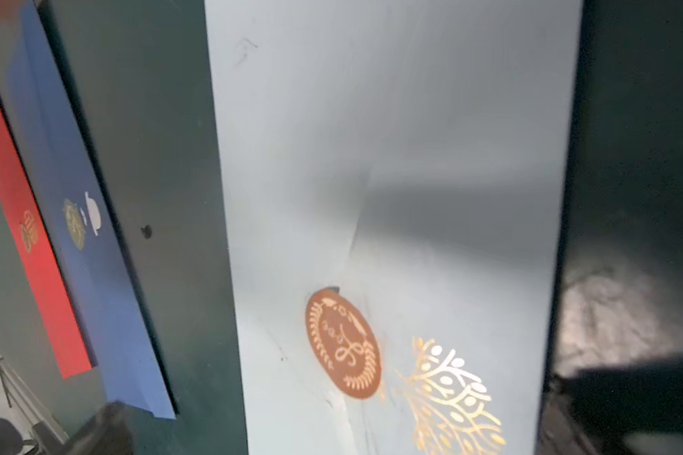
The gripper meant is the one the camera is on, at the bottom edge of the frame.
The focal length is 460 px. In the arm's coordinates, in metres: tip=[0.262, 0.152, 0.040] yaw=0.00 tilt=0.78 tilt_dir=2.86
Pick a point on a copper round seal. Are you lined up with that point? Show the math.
Copper round seal: pixel (344, 343)
Where the gripper would land if it went straight down: (414, 358)
Offset right in the image: about -0.024 m
Offset up in the image: about -0.007 m (as if seen from straight overhead; perspective puts the point's pixel above the landing spot)
Image right, in the arm's axes = (cos(yaw), sin(yaw)) = (cos(0.00), sin(0.00)) = (1.000, 0.000)
Image up, in the arm's axes = (-sin(yaw), cos(yaw)) = (0.000, 1.000)
Move = offset right * image right + offset up * image up = -0.024 * (1.000, 0.000) + (-0.007) * (0.000, 1.000) = (-0.024, -0.007) m
Target = tip + move = (0.262, 0.152) + (-0.024, -0.007) = (0.238, 0.145) m
Distance to move = sqrt((-0.024)^2 + (-0.007)^2) = 0.025 m
Lined up (within 0.02 m)? 0.025 >= 0.02, so no
